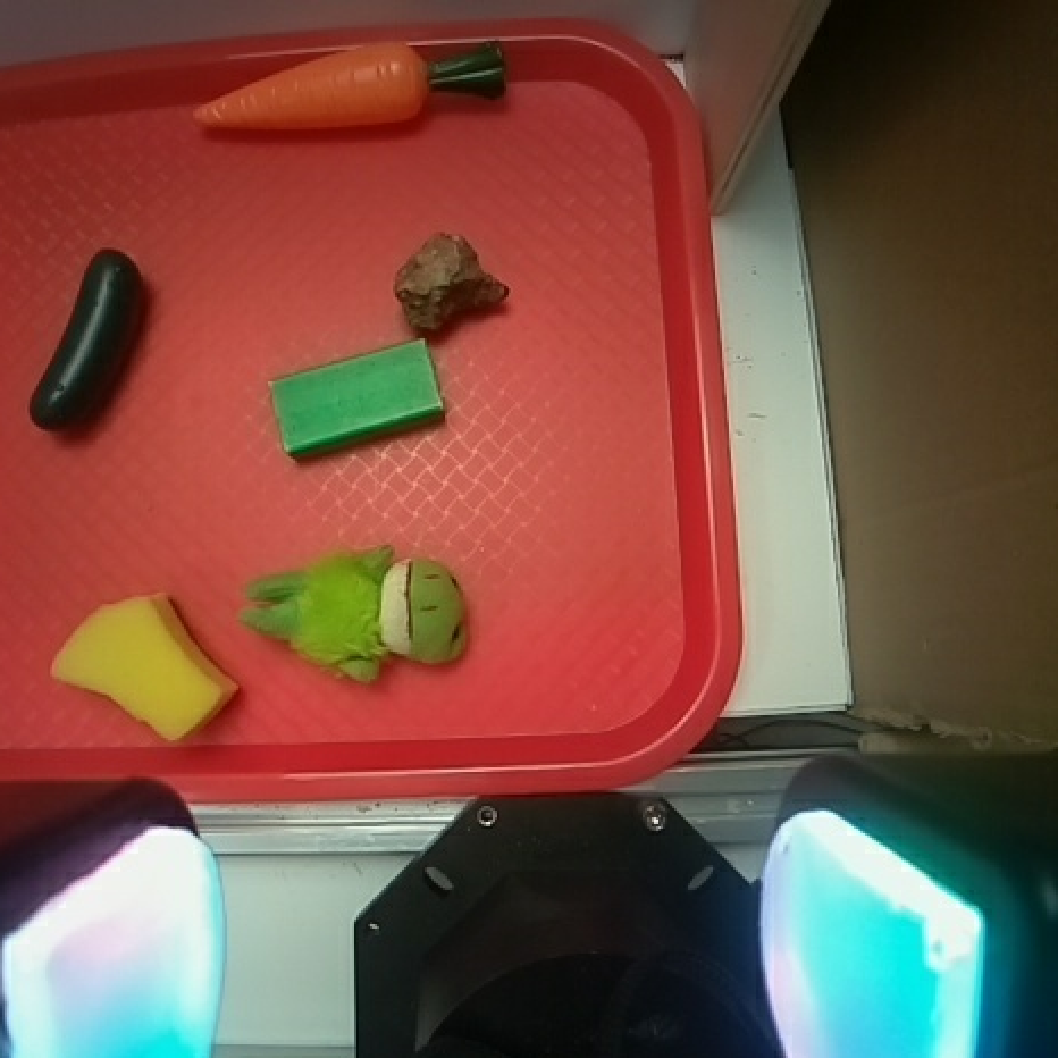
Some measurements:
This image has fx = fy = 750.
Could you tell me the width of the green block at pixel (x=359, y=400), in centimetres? 3 cm
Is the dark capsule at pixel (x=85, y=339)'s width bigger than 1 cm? yes
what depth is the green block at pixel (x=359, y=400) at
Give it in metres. 0.28 m
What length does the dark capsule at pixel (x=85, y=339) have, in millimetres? 73 mm
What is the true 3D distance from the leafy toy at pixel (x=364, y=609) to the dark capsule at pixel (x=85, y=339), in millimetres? 153 mm
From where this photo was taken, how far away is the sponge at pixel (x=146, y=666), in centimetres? 27 cm
